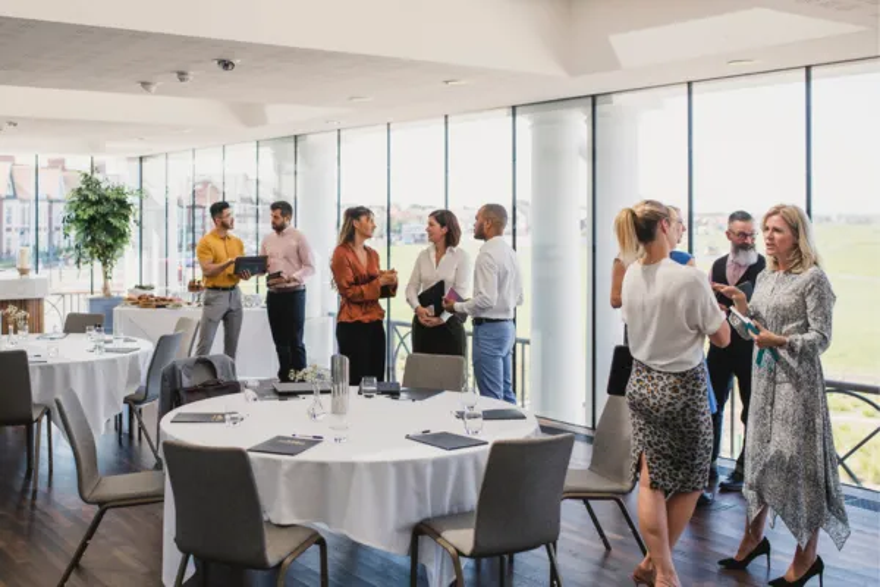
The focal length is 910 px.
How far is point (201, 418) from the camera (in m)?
4.242
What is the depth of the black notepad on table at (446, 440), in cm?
387.7
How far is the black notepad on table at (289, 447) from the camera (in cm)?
375.8
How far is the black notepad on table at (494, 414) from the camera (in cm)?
444.1
